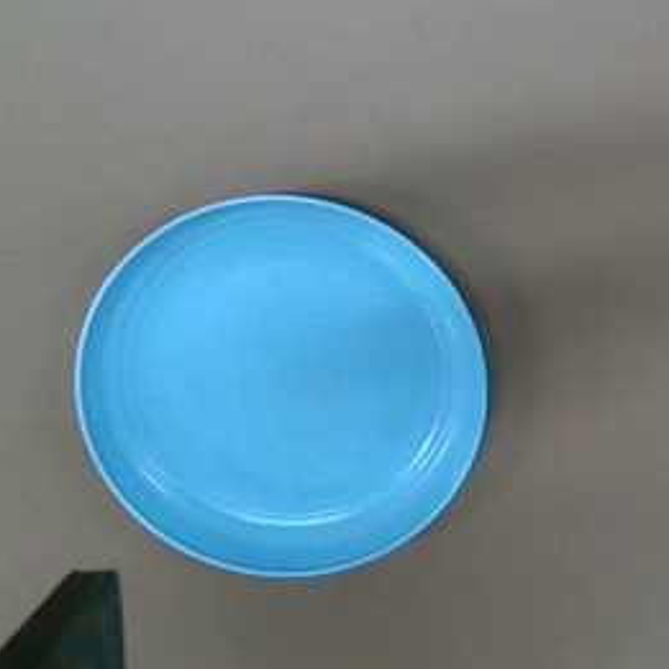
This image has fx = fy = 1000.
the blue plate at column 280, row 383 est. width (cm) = 19.7
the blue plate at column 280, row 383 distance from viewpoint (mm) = 499
